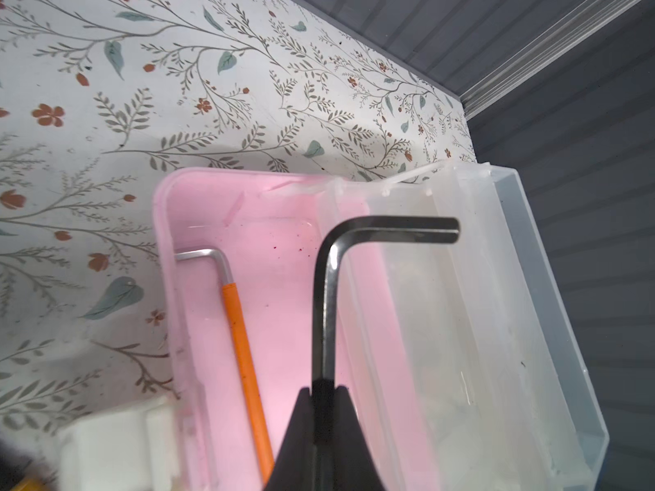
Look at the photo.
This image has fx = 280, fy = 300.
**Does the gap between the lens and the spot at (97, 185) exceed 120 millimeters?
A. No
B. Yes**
B

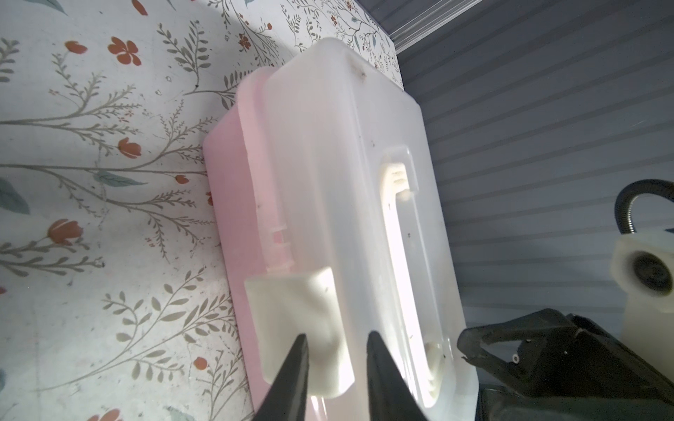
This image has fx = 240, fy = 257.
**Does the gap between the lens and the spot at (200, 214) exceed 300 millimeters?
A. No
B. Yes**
A

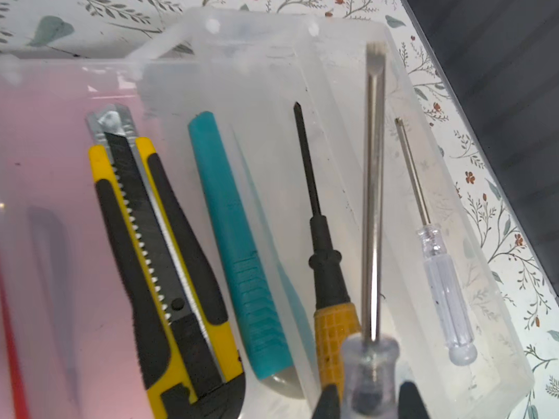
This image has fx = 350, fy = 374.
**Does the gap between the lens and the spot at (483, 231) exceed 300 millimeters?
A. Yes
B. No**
A

